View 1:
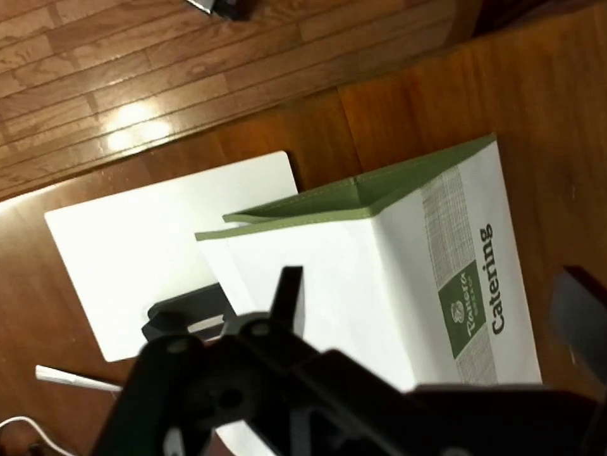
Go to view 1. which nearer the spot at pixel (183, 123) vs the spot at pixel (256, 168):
The spot at pixel (256, 168)
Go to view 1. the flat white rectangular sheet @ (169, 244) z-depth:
22 inches
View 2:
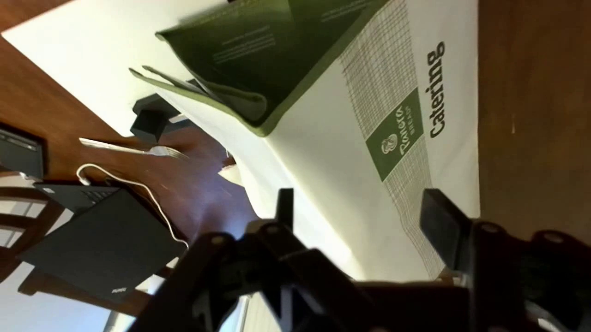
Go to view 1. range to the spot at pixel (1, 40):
53 inches
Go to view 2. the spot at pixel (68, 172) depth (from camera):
28 inches
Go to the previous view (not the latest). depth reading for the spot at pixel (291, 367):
4 inches
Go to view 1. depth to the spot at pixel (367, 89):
20 inches
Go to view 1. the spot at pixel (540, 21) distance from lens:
18 inches
